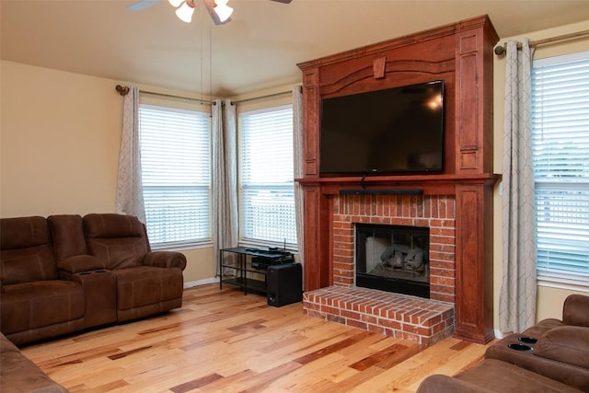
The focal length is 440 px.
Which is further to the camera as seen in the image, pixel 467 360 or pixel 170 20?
pixel 170 20

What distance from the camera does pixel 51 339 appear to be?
383cm

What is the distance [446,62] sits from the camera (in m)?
3.89

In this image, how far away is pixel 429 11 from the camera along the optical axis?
12.0 ft

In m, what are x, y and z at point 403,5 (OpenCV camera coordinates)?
(0.90, -1.58, 3.66)

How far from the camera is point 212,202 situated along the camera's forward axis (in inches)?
242

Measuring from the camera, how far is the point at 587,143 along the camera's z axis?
11.3 feet

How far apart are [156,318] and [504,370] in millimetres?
3463

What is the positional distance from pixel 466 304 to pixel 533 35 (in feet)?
7.59

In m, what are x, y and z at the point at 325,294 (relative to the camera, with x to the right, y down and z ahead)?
(0.31, 0.99, 4.46)

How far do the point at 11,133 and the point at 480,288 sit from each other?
15.5 ft

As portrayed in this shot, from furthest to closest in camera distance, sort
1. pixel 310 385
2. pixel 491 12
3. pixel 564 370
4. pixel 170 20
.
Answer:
pixel 170 20 > pixel 491 12 > pixel 310 385 > pixel 564 370

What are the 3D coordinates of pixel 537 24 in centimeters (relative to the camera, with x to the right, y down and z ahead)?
(195, -138, 353)

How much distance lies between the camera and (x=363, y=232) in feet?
15.5

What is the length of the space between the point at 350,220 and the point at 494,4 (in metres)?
2.37

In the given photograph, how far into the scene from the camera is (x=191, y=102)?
6023 millimetres

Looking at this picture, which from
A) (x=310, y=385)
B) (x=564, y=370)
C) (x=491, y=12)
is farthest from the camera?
(x=491, y=12)

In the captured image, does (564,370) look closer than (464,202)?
Yes

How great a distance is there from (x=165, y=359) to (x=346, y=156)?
2.54 meters

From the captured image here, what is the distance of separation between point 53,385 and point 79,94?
3932mm

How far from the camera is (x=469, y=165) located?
12.2 ft

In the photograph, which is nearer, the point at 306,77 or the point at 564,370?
the point at 564,370

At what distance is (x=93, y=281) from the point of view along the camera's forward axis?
403cm
